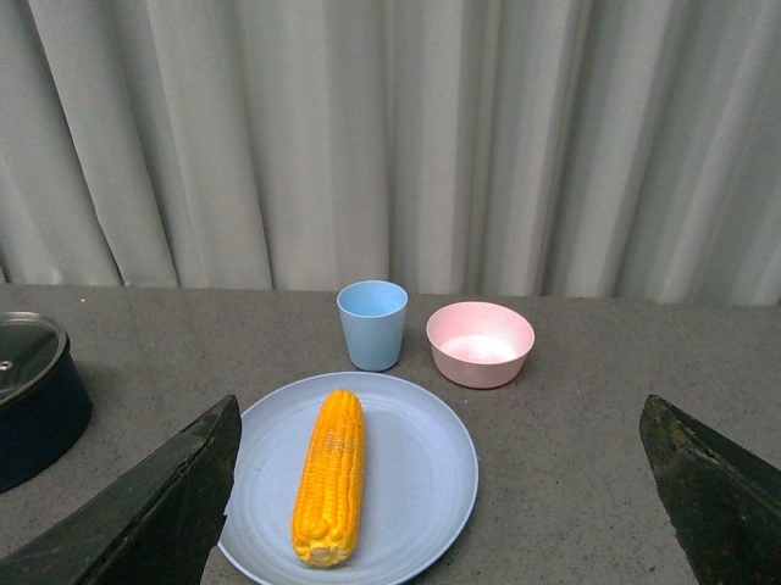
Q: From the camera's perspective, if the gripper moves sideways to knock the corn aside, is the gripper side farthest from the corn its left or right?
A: Right.
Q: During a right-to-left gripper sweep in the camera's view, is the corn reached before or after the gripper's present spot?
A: After.
